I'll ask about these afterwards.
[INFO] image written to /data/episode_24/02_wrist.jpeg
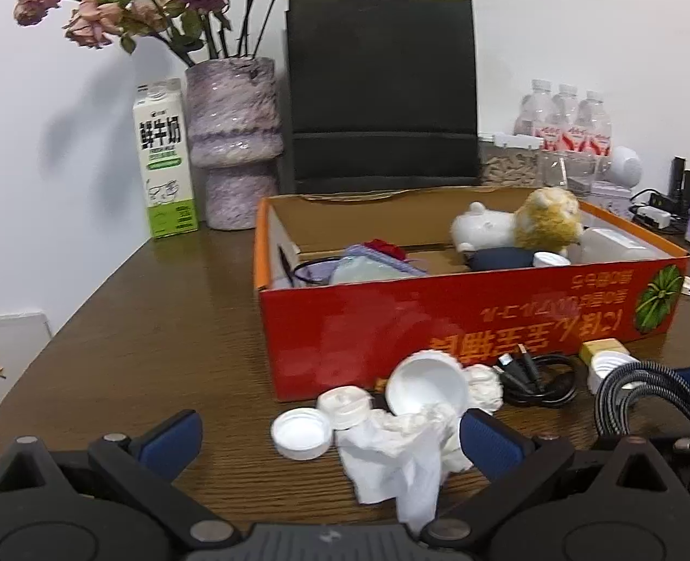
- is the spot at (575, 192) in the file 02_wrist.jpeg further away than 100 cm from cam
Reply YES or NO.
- NO
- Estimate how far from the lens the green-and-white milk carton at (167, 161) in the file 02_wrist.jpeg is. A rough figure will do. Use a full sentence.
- The green-and-white milk carton at (167, 161) in the file 02_wrist.jpeg lies at roughly 53 cm from the camera.
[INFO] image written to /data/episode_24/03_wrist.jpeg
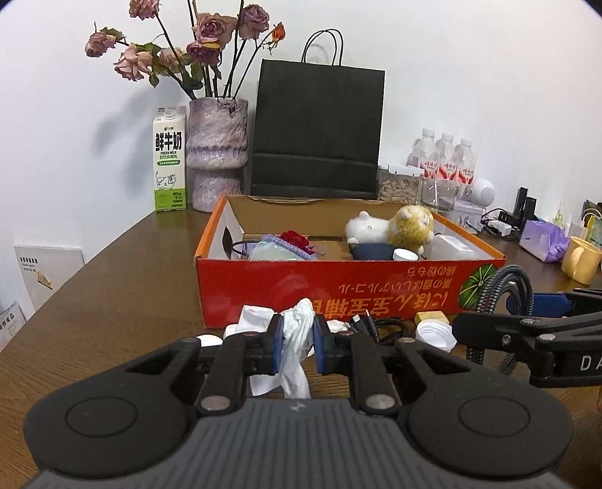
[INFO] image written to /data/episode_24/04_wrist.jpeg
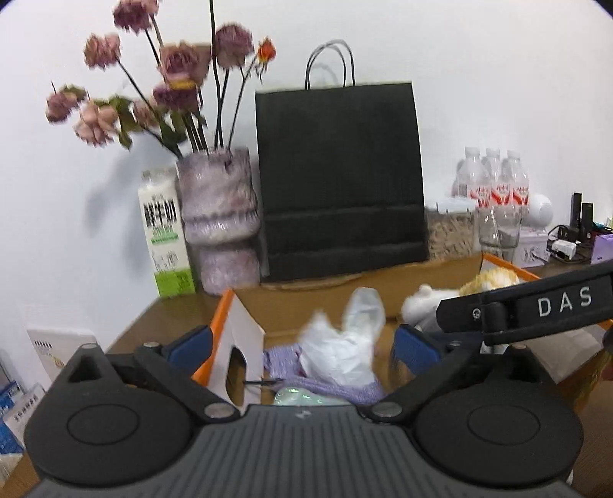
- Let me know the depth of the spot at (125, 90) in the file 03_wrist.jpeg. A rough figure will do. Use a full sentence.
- The photo places the spot at (125, 90) in the file 03_wrist.jpeg at a depth of 55 cm.
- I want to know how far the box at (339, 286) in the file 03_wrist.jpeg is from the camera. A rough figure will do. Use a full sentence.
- As far as I can tell, the box at (339, 286) in the file 03_wrist.jpeg is 24 cm from the camera.
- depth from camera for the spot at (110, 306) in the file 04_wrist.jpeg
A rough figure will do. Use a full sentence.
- Relative to the camera, the spot at (110, 306) in the file 04_wrist.jpeg sits at a depth of 63 cm.
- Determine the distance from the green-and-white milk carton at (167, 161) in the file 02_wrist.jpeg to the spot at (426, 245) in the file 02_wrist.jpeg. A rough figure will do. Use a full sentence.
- The real-world distance between the green-and-white milk carton at (167, 161) in the file 02_wrist.jpeg and the spot at (426, 245) in the file 02_wrist.jpeg is approximately 38 cm.
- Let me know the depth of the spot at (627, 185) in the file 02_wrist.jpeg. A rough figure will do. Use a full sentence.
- The spot at (627, 185) in the file 02_wrist.jpeg lies at roughly 63 cm from the camera.
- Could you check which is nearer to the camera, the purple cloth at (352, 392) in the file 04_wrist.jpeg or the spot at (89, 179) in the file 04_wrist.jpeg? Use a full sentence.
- In the comparison between the purple cloth at (352, 392) in the file 04_wrist.jpeg and the spot at (89, 179) in the file 04_wrist.jpeg, the closer to the camera is the purple cloth at (352, 392) in the file 04_wrist.jpeg.
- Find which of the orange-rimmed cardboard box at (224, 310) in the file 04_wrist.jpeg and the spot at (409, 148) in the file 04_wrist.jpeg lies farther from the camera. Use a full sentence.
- Looking at the orange-rimmed cardboard box at (224, 310) in the file 04_wrist.jpeg and the spot at (409, 148) in the file 04_wrist.jpeg, the one further back is the spot at (409, 148) in the file 04_wrist.jpeg.
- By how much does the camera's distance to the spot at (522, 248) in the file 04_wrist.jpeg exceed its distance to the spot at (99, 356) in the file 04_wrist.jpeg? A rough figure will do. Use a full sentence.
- From the camera, the spot at (522, 248) in the file 04_wrist.jpeg is more distant than the spot at (99, 356) in the file 04_wrist.jpeg by 36 cm.
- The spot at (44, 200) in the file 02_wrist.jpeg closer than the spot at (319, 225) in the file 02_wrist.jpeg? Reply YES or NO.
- NO
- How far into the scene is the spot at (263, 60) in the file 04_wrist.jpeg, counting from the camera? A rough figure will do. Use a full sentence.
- The spot at (263, 60) in the file 04_wrist.jpeg appears at a camera distance of 28 cm.
